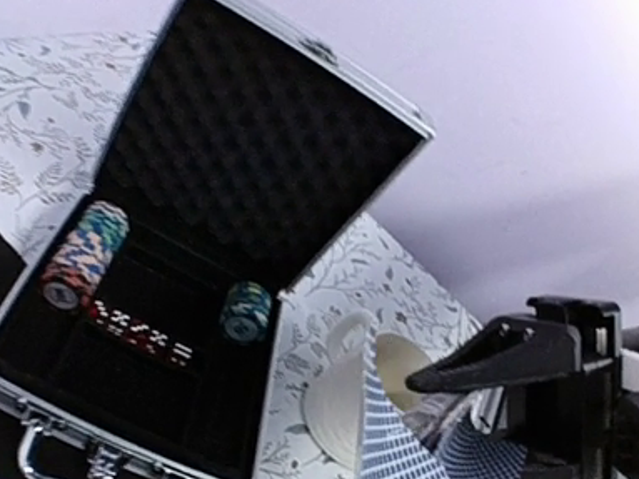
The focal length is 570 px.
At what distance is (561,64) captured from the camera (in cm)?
69.0

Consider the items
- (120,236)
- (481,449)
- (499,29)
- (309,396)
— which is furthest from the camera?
(499,29)

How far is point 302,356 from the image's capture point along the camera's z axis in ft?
1.717

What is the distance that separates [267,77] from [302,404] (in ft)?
0.895

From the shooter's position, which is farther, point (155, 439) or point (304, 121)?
point (304, 121)

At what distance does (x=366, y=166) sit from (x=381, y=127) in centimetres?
3.7

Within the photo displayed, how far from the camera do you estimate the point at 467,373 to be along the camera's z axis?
0.235 metres

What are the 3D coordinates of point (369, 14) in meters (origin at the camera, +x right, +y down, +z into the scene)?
(0.070, -0.328, 0.783)

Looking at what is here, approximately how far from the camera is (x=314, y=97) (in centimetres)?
40.1

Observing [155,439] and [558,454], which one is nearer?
[558,454]

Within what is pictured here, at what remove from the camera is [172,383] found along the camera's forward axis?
15.83 inches

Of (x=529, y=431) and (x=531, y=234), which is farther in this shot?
(x=531, y=234)

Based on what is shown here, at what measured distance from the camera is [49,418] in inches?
11.93

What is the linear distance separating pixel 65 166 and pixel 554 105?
60.3cm

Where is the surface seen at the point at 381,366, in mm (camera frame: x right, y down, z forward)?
(53, 108, 476)

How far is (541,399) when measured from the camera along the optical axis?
0.859 feet

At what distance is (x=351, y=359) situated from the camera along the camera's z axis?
44.5cm

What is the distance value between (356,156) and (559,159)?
426 millimetres

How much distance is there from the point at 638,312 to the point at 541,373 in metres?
0.614

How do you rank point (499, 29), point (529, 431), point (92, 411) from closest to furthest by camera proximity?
point (529, 431), point (92, 411), point (499, 29)

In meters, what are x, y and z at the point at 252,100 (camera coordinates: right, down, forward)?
(-0.049, -0.102, 0.410)

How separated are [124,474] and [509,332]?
0.254 meters

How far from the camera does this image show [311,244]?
1.594 feet
